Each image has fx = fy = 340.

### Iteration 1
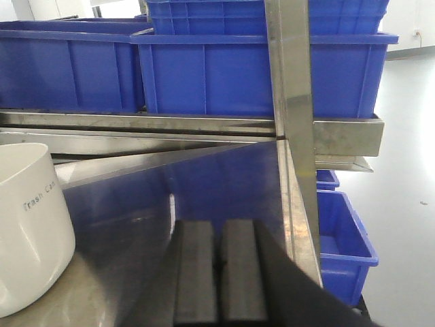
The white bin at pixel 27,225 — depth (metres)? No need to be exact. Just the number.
0.28
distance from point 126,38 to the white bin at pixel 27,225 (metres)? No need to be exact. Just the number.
0.43
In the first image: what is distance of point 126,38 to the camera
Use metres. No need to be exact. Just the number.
0.62
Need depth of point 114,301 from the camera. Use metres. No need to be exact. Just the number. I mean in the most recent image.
0.29

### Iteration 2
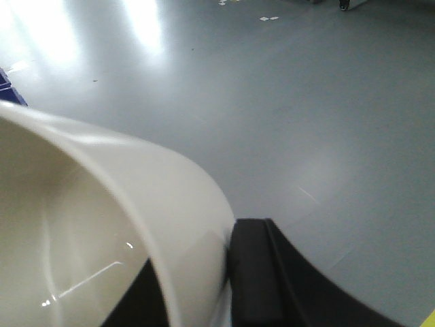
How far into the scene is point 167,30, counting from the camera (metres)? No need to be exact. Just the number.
2.73
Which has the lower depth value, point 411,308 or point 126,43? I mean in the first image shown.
point 126,43
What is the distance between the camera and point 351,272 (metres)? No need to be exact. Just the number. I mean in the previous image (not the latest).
0.90

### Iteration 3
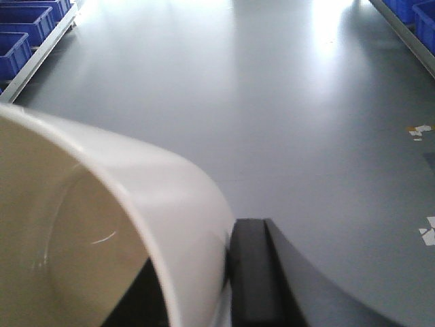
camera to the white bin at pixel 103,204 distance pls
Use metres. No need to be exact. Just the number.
0.16
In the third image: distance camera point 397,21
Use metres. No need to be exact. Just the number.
1.82
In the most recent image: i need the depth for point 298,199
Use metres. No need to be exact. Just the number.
1.32
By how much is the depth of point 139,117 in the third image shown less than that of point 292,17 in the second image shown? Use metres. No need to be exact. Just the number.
0.55
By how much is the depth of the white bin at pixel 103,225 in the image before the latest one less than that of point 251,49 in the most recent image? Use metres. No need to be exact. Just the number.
2.12
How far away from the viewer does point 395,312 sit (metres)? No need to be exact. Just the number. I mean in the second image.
0.99
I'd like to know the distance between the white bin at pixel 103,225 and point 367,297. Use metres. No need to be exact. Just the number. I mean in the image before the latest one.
1.08
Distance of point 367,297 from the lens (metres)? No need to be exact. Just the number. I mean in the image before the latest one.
1.03
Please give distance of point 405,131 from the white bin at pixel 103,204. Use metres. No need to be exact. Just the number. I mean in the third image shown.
1.59
